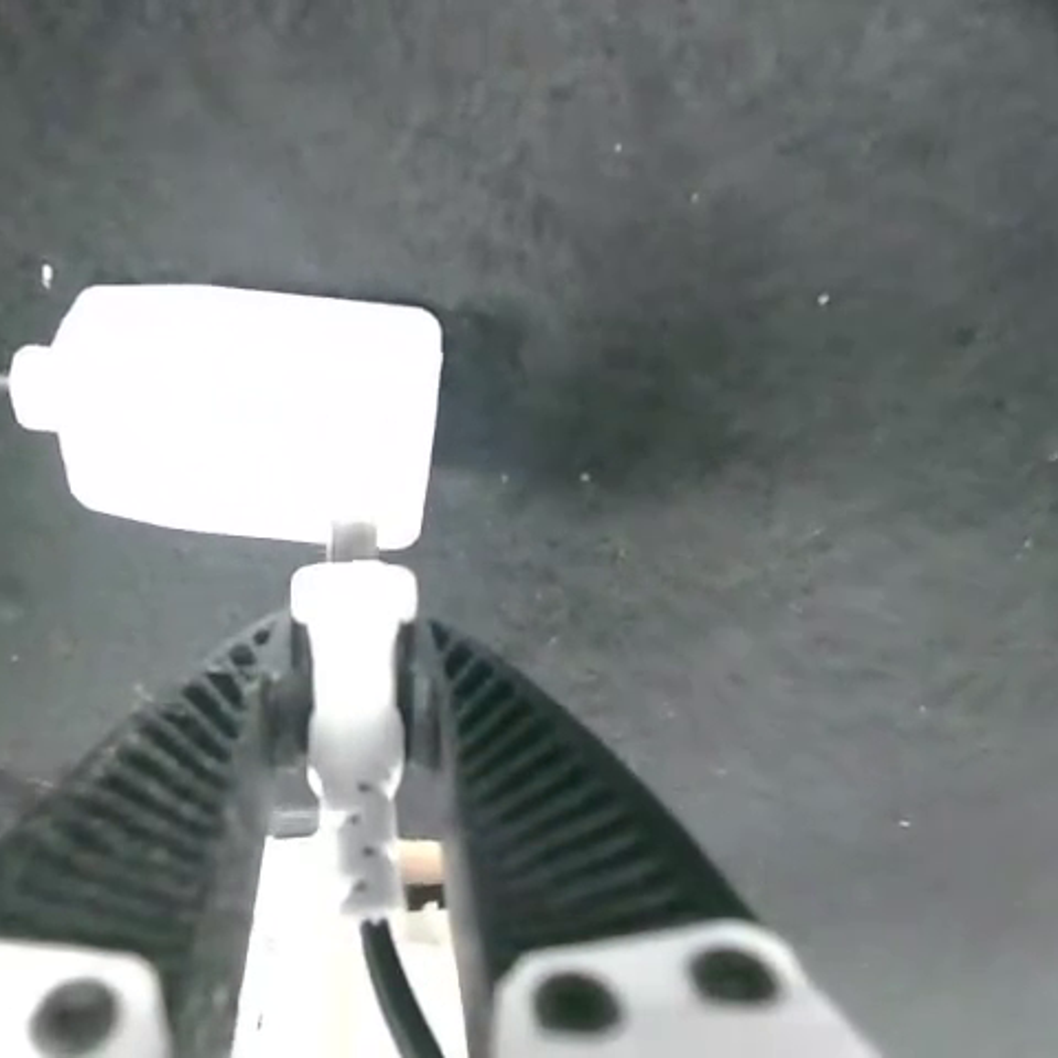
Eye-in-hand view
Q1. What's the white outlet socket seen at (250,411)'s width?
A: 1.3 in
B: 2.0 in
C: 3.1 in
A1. A

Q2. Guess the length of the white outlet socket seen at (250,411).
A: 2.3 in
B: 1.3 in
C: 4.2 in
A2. A

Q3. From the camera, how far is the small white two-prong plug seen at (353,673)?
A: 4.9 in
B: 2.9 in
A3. A

